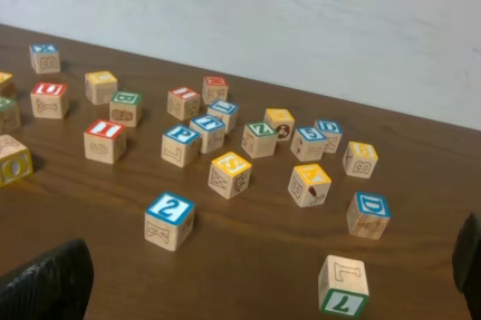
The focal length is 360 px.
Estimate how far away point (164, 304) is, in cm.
25.5
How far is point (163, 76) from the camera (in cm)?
55.7
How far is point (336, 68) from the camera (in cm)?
59.3
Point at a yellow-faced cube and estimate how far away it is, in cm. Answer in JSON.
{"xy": [231, 168], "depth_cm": 34.9}
